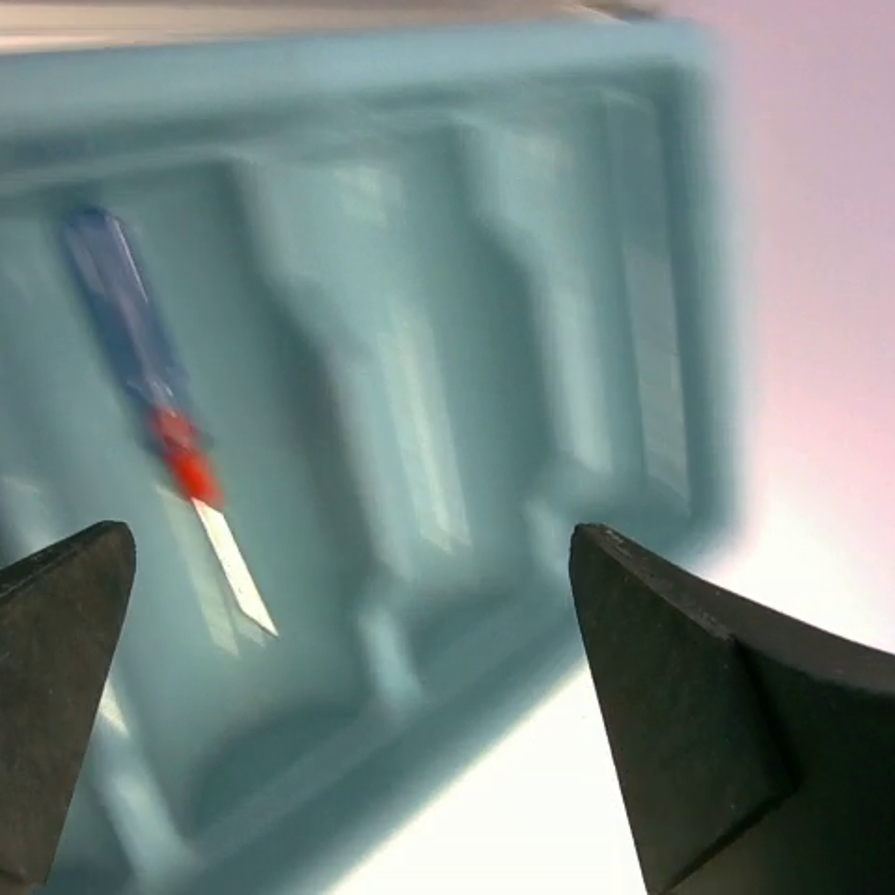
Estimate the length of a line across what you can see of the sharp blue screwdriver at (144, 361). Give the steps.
Actual size ≈ 18.6 cm
Endpoints: (81, 211), (254, 622)
Size in the image = √((254 − 81)² + (622 − 211)²) = 446 px
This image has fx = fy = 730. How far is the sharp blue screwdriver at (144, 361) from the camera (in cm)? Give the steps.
Depth = focal length × actual size ÷ size in the image = 730 × 18.6 ÷ 446 = 30.4 cm
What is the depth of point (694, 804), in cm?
9.2
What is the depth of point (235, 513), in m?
0.318
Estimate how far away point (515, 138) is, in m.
0.377
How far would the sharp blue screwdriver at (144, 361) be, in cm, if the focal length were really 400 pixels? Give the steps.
Depth = focal length × actual size ÷ size in the image = 400 × 18.6 ÷ 446 = 16.7 cm
